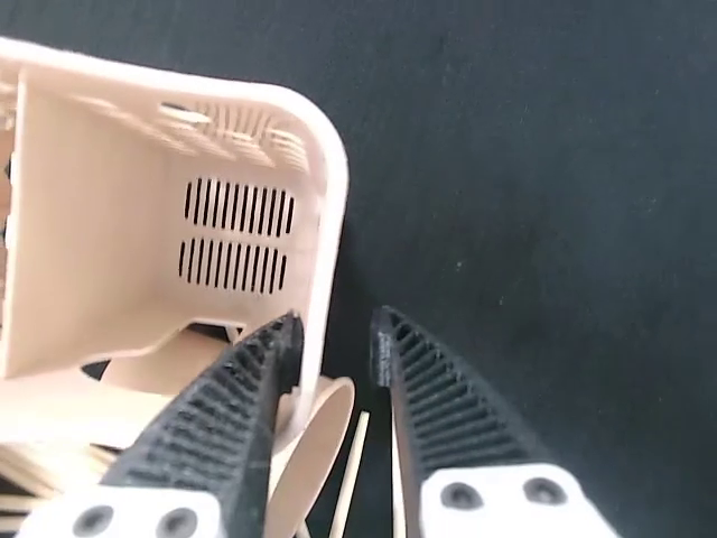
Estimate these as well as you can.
Question: Does the gap between the lens and the cup at (308, 460) exceed 14 cm?
Answer: Yes

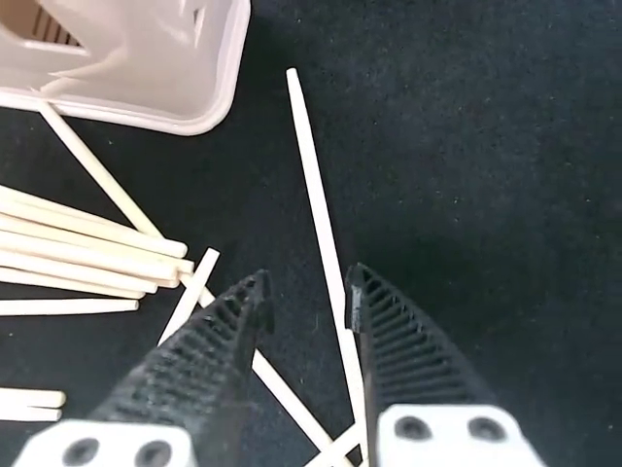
Question: Does the gap between the lens and the basket at (147, 79) exceed 25 cm?
Answer: No

